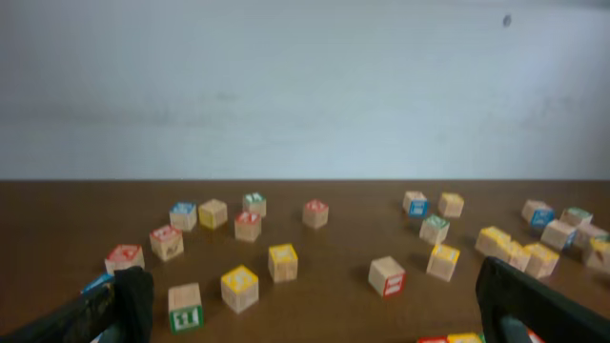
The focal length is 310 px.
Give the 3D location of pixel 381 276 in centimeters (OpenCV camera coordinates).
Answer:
(9.0, 12.4, 36.5)

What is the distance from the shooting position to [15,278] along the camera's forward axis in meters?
0.36

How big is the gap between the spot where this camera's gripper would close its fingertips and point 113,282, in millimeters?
51

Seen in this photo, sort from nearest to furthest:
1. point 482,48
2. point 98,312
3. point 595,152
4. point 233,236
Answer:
point 98,312
point 233,236
point 482,48
point 595,152

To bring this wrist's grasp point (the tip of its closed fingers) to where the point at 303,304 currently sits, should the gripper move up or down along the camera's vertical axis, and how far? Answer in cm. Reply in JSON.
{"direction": "down", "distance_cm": 11.7}

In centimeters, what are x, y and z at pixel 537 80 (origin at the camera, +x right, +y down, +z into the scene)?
(48.3, -19.1, 63.8)

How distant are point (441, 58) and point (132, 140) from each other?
61.9cm

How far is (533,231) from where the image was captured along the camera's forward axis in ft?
1.74

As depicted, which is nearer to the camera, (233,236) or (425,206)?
(233,236)

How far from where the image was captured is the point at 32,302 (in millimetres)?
332

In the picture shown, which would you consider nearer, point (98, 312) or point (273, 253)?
point (98, 312)

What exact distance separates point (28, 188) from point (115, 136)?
179 mm

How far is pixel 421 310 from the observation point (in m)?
0.36

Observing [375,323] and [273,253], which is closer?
[375,323]

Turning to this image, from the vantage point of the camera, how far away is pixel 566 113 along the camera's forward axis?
2.223 ft

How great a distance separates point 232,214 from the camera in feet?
1.71

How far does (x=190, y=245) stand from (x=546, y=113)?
76.7 centimetres

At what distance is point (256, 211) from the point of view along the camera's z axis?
0.51 m

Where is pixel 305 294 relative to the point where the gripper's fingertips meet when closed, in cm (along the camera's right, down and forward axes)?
(0.1, 11.2, 27.1)

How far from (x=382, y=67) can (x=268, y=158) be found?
28.7 cm

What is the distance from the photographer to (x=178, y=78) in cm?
55.7

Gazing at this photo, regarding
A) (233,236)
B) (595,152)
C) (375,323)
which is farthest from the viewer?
(595,152)

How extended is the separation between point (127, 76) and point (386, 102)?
485 millimetres

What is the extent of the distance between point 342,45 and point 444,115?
0.865ft

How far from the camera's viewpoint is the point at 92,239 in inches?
17.23

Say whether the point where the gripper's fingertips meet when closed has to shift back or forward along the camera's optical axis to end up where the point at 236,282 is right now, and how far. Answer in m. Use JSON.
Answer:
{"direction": "forward", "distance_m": 0.240}

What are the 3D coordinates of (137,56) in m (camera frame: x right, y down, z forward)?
(-0.292, -0.201, 0.534)
